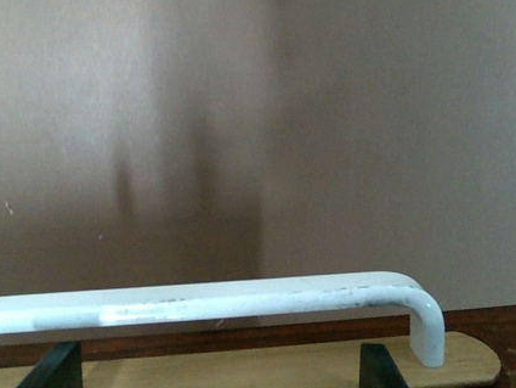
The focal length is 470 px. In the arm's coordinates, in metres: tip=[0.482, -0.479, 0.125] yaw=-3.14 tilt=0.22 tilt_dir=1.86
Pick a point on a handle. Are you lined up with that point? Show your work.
Handle: pixel (186, 301)
Spot straight below the gripper: (219, 216)
Gap right in the image ~ -0.010 m
Gap up in the image ~ 0.025 m, after correcting for the viewing angle (in raw pixels, the point is below the landing spot)
Image right, in the arm's axes = (cos(yaw), sin(yaw)) = (cos(-3.14), sin(-3.14)) = (-1.000, -0.002)
Image up, in the arm's axes = (-sin(yaw), cos(yaw)) = (0.002, -1.000)
Move = gap right * image right + gap up * image up = -0.010 * (-1.000, -0.002) + 0.025 * (0.002, -1.000) = (0.010, -0.025) m
Target = tip + move = (0.482, -0.479) + (0.010, -0.025) = (0.492, -0.504) m
Distance to move = sqrt(0.010**2 + (-0.025)**2) = 0.027 m
Lined up (within 0.02 m)? 0.027 >= 0.02, so no
